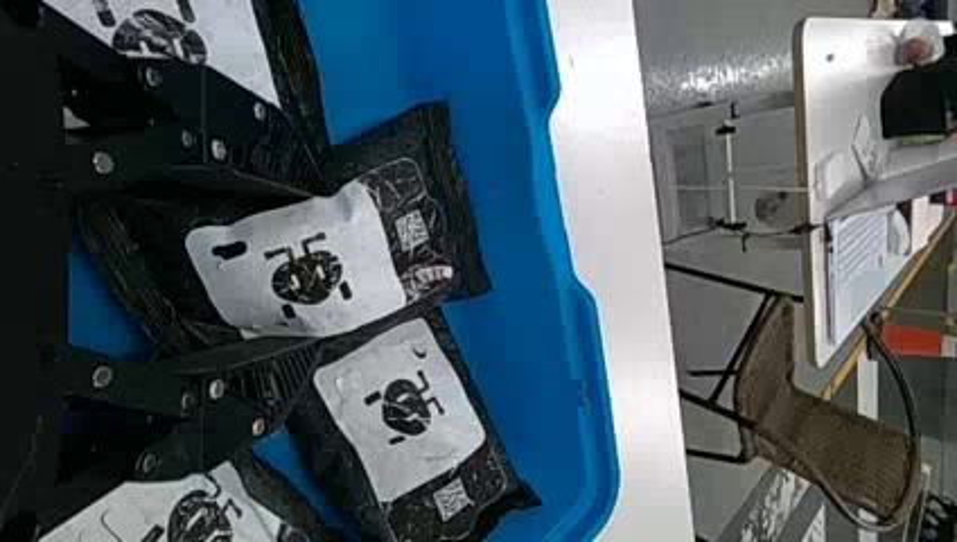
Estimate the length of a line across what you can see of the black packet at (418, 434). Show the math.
Real size ≈ 7.8 cm
Edge pixels: (320, 486), (482, 401)
Size in pixels = sqrt((482 - 320)^2 + (486 - 401)^2) = 183 px
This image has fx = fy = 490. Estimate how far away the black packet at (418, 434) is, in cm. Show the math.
Distance = focal length * real size / size in pixels = 490 * 7.8 / 183 = 20.9 cm
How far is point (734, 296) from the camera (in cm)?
224.7
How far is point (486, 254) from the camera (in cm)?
23.8
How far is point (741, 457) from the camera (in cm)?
150.4
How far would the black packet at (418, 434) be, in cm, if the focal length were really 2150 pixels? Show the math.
Distance = focal length * real size / size in pixels = 2150 * 7.8 / 183 = 91.6 cm
